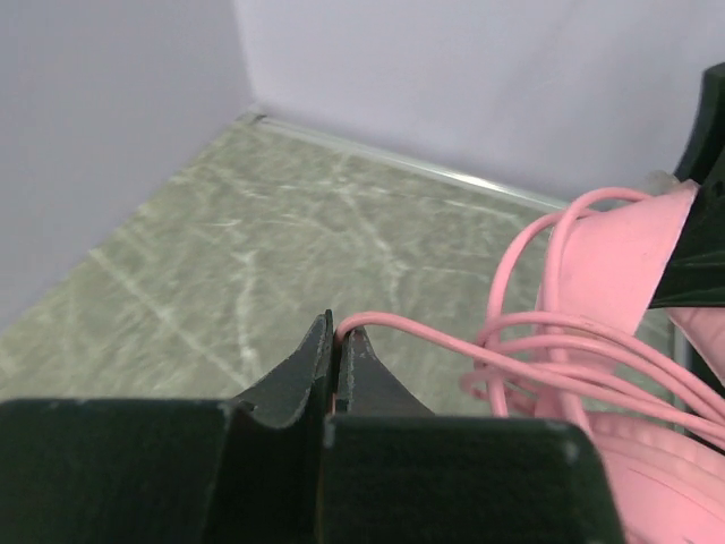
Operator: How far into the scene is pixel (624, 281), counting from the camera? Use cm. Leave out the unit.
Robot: 16.0
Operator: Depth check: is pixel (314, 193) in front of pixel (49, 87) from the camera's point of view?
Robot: no
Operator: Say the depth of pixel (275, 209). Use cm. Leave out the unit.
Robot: 62.9
